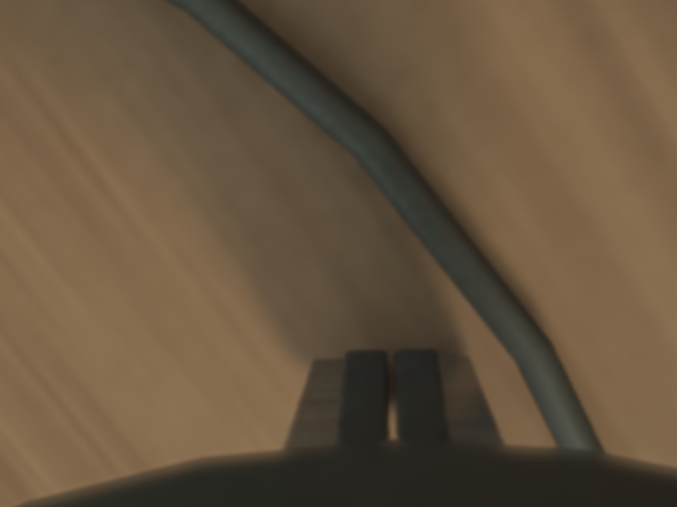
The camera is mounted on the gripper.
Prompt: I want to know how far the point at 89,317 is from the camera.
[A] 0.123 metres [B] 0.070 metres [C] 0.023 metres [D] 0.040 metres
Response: A

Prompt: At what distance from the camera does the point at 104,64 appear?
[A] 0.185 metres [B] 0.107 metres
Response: B

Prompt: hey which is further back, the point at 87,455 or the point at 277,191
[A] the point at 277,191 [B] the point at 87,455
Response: B

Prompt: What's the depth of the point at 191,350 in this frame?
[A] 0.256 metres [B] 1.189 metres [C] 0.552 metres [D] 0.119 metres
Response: D

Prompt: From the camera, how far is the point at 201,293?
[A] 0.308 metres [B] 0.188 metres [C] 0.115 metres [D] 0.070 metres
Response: C

